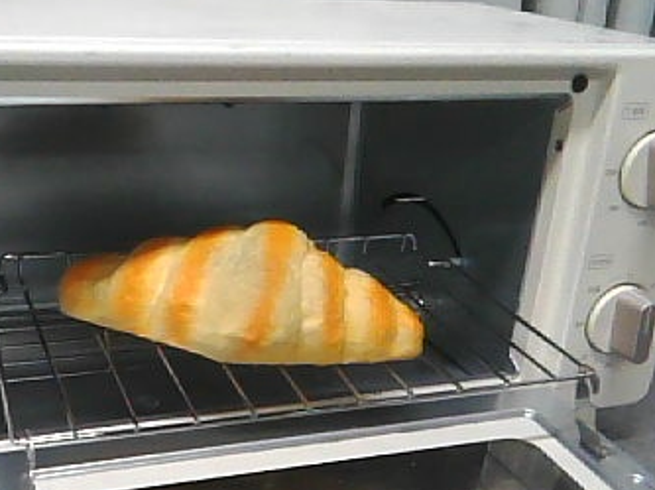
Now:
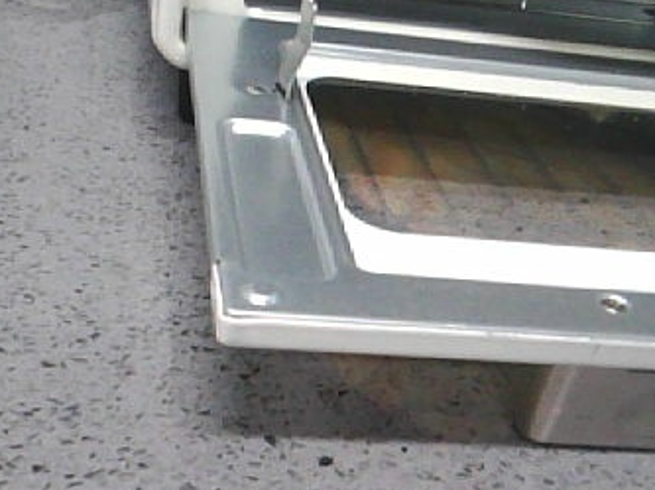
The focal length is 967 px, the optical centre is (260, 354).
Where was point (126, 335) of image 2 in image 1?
out of view
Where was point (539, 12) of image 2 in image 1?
[220, 393]
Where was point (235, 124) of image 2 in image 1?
out of view
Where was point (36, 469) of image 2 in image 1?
out of view
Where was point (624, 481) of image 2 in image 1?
out of view
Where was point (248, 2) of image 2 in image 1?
out of view
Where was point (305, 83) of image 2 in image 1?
out of view
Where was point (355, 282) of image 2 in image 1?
out of view
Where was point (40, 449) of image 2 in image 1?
out of view
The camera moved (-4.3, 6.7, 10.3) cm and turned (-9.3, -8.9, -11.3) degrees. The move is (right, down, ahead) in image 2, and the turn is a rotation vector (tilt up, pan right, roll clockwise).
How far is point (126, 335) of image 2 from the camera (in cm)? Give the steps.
In image 1: out of view, so can't triangulate
Depth by eye ≈ 23.5 cm
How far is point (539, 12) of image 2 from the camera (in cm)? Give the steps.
In image 1: (220, 393)
Lens distortion: small
Corrected for the turn = (220, 393) rotated by (9.3, 8.9, 11.3) degrees = (379, 242)
Shift in y = 242 − 12 = 230 px
Pixels from centre = 242 − 354 = -112 px
Depth = (focal length × move down − pixels from centre × move ahead) ÷ shift = (967 × 6.7 − (-112) × 10.3) ÷ 230 = (6478.9 − (-1153.6)) ÷ 230 = 7632.5 ÷ 230 = 33.2 cm
